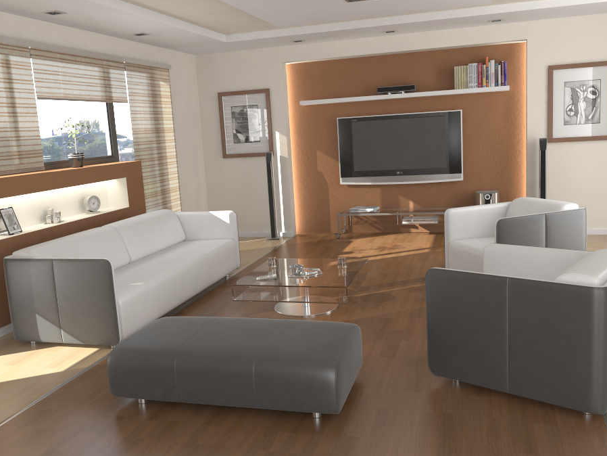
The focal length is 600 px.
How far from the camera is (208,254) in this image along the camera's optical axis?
547cm

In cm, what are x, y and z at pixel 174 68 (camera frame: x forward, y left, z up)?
(755, 163, 201)

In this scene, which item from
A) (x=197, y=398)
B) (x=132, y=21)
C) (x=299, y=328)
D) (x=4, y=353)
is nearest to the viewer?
(x=197, y=398)

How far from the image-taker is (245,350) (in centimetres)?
307

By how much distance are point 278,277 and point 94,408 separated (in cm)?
182

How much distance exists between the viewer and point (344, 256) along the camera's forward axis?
6754 mm

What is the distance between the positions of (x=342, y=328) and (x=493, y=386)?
837mm

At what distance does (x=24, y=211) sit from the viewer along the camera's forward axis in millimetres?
5234

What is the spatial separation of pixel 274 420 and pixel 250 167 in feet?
18.0

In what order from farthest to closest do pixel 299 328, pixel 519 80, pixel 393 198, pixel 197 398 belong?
pixel 393 198, pixel 519 80, pixel 299 328, pixel 197 398

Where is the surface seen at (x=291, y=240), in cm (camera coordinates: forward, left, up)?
(789, 16, -16)

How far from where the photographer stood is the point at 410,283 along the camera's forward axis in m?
5.43

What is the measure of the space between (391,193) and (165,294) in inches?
161

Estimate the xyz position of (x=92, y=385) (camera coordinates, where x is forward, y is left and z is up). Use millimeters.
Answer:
(3582, 1259, -944)

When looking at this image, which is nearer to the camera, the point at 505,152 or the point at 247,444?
the point at 247,444

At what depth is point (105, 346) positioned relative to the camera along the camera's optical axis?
4.25 metres

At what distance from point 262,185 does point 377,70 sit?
7.01 ft

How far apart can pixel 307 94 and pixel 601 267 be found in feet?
18.7

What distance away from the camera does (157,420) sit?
10.2 feet

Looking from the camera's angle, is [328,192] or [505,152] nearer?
[505,152]

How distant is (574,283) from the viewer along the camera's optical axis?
9.10 ft

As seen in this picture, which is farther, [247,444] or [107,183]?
[107,183]

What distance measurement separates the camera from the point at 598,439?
268 centimetres
